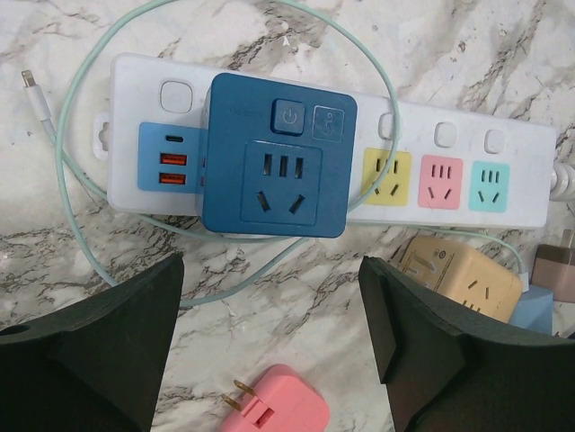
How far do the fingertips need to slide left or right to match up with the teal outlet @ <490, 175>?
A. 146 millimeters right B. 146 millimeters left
A. 146 millimeters right
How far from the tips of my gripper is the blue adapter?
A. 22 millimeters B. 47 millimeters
B. 47 millimeters
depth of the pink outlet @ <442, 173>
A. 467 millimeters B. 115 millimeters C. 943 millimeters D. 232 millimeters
D. 232 millimeters
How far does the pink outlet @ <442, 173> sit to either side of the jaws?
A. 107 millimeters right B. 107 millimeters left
A. 107 millimeters right
